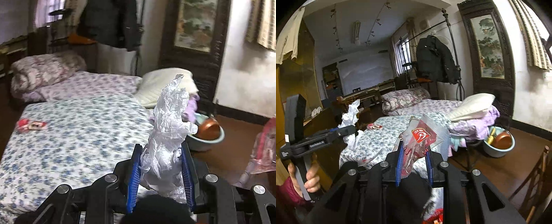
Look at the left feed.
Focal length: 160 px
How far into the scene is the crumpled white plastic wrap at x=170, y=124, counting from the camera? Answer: 10.1 cm.
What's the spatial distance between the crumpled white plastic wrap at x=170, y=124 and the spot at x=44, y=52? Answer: 326.6 cm.
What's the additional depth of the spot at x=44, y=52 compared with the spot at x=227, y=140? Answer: 128.4 cm.
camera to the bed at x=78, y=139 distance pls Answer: 43.2 cm.
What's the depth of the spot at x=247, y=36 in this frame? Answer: 114.5 cm.
